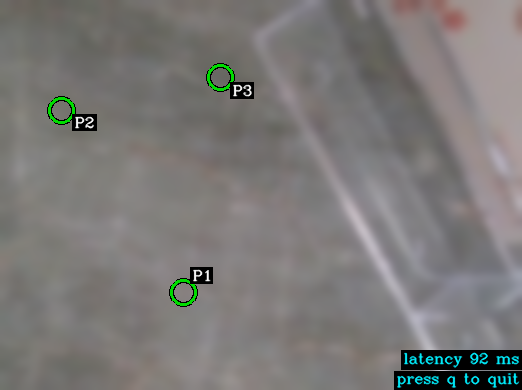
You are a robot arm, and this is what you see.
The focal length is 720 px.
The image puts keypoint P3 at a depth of twenty-one centimetres.
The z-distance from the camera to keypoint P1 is twenty centimetres.
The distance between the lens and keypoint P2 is nineteen centimetres.
